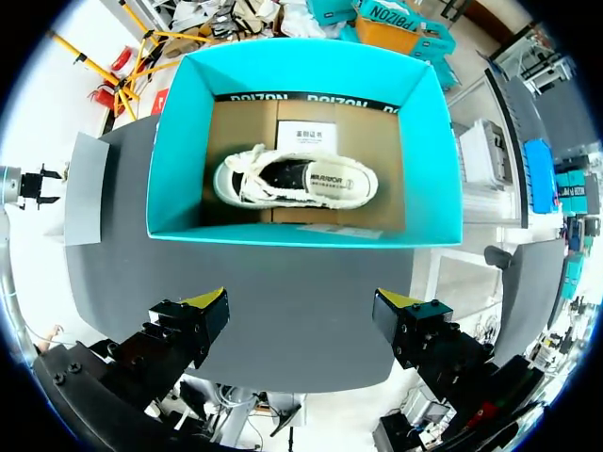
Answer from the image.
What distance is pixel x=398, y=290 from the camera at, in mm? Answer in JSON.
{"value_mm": 353}

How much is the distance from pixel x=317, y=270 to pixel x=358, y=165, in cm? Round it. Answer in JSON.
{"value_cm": 20}

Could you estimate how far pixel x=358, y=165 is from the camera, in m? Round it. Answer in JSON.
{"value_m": 0.29}

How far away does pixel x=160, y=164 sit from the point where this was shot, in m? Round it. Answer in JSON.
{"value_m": 0.21}

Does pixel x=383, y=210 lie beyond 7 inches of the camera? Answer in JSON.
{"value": true}

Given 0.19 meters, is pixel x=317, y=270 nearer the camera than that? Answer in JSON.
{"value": false}

